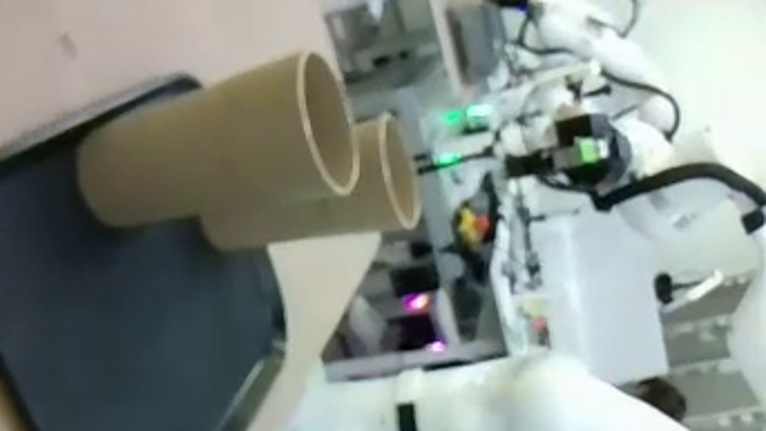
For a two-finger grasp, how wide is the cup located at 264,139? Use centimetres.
Around 7.1 centimetres
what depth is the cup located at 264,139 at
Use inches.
Around 16.9 inches
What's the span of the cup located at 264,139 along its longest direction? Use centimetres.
Around 17.2 centimetres
